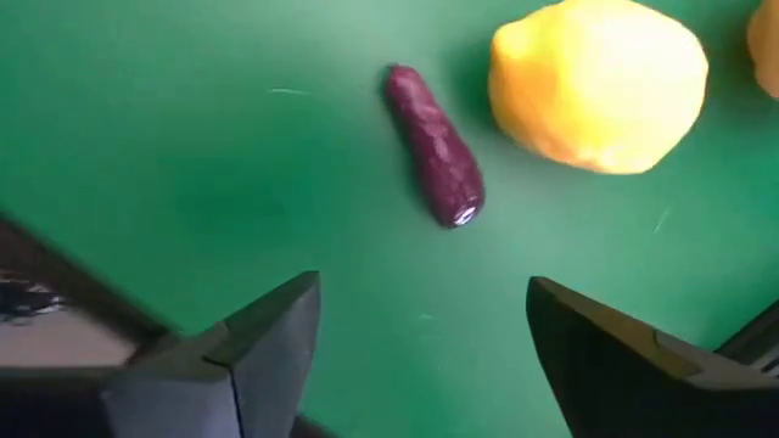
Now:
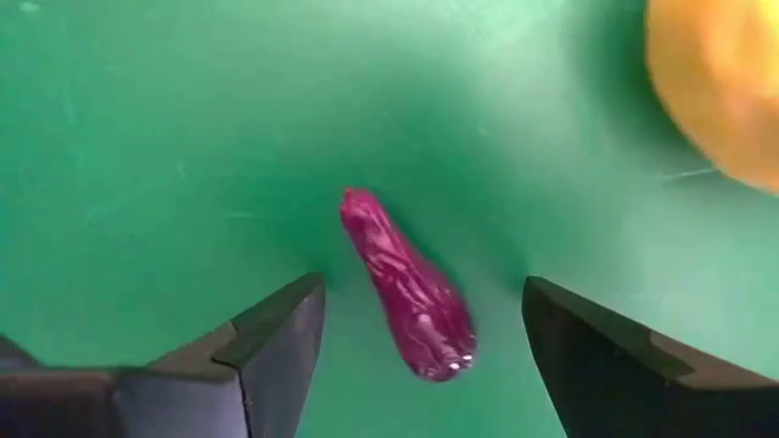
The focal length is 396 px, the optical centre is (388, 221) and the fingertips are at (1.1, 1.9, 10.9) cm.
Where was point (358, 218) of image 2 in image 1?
[403, 84]
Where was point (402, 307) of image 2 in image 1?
[436, 151]
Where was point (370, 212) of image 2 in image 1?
[413, 81]
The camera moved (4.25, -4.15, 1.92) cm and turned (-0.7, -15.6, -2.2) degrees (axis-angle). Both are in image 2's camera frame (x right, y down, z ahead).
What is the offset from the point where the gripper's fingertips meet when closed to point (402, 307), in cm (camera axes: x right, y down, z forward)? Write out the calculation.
Same point in image 1: (436, 151)
Lens distortion: small
Without the rotation = (436, 151) rotated by (0.7, 15.6, 2.2) degrees = (555, 145)
Parallax in y = 145 - 307 = -162 px
Pixels from centre = 145 - 221 = -76 px
Depth = (focal length * move down - pixels from centre * move ahead) / parallax = (396 * (-4.15) - (-76) * 1.92) / (-162) = (-1643.4 - (-145.92)) / (-162) = -1497.48 / (-162) = 9.2 cm
Right of the camera = (x - centre x) * depth / focal length = (402 - 388) * 9.2 / 396 = 0.3 cm
Down from the camera = (y - centre y) * depth / focal length = (307 - 221) * 9.2 / 396 = 2.0 cm
Offset = (right, down, depth) - fingertips = (0.3, 2.0, 9.2) - (1.1, 1.9, 10.9) = (-0.8, 0.1, -1.7) cm
Would closing now pinch that exact spot? yes
